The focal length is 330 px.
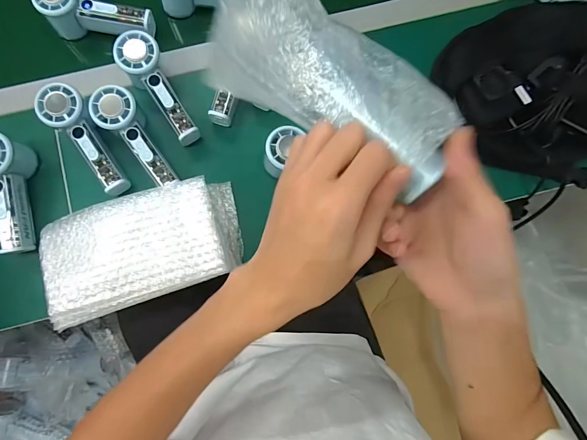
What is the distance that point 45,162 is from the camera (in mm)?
442

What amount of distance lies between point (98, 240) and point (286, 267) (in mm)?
285

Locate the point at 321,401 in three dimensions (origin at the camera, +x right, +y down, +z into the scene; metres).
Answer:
(0.028, 0.193, 0.360)

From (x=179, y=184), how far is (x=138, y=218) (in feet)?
0.216

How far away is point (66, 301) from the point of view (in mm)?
373

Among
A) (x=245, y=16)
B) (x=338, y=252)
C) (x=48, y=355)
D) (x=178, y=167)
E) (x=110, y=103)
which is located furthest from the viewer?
(x=48, y=355)

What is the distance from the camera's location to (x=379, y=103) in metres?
0.236

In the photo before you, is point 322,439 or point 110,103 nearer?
point 322,439

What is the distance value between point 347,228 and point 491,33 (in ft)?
1.664

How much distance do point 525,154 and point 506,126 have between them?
0.150ft

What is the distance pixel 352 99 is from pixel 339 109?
0.010 m

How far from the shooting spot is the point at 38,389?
2.121ft

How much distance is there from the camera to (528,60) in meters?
0.488

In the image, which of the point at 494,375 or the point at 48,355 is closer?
the point at 494,375

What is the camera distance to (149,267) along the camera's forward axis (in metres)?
0.393

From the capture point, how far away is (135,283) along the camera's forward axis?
384 millimetres

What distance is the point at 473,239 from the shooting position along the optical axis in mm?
232

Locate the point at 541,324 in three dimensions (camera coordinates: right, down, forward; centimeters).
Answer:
(40.9, 17.5, 60.3)

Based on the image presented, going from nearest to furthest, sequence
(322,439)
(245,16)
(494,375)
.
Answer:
(245,16)
(494,375)
(322,439)

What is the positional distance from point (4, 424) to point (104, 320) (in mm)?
277

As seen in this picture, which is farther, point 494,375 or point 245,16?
point 494,375

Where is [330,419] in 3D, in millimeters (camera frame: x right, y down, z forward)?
(34, 194, 330)

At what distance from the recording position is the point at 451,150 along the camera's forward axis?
0.225 m
